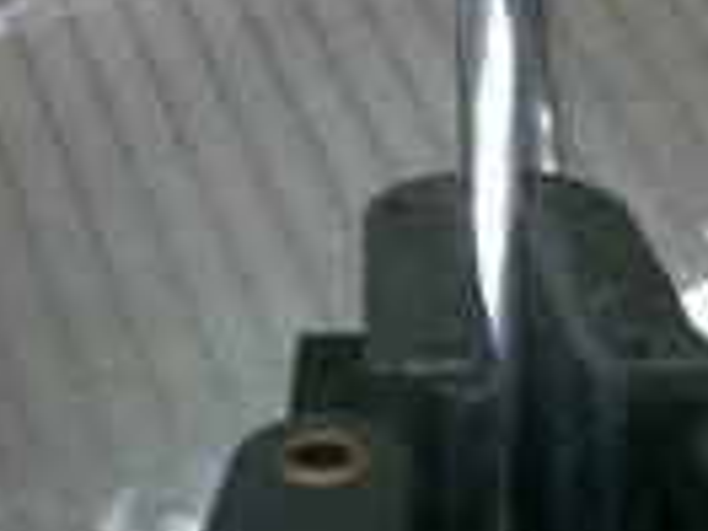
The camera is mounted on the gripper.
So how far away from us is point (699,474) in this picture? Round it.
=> roughly 0.07 m
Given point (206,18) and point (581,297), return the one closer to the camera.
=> point (581,297)
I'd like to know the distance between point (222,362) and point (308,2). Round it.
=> roughly 0.07 m
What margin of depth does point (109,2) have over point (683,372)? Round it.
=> roughly 0.14 m
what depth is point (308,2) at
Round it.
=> roughly 0.21 m
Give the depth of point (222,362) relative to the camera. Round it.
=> roughly 0.19 m
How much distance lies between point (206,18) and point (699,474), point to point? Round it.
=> roughly 0.16 m
